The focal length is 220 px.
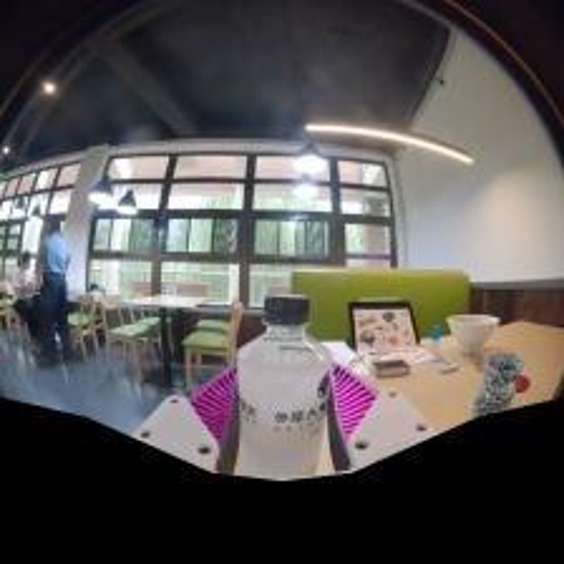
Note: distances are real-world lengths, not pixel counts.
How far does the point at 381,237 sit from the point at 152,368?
11.740ft

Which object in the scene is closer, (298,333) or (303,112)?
(298,333)

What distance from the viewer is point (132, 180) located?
107.18 inches

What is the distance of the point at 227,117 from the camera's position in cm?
251.3

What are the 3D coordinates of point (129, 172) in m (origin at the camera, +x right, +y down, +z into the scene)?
(-2.662, -1.875, 2.730)

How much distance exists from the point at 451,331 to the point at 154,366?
106.87 inches

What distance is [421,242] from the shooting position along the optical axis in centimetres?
232.8

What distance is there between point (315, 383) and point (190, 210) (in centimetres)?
335.4

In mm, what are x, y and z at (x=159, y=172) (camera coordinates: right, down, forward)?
(-2008, -1761, 2835)

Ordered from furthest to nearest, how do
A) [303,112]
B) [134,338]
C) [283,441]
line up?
[303,112], [134,338], [283,441]

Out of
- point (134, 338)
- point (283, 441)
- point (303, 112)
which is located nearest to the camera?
point (283, 441)

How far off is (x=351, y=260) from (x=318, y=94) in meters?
2.411

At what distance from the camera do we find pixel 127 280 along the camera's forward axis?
9.254ft

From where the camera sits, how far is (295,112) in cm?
239.8

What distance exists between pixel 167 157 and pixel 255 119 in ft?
5.156

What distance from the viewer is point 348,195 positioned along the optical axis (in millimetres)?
3094

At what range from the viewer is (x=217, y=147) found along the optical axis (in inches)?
114.35

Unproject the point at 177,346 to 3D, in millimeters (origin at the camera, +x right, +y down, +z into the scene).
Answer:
(-1416, 875, 2611)

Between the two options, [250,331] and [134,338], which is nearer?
[134,338]

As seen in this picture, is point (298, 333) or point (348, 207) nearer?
point (298, 333)

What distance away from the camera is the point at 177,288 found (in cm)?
294.6

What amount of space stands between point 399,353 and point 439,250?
199.0 cm

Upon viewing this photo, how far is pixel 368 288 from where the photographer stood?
125.9 cm
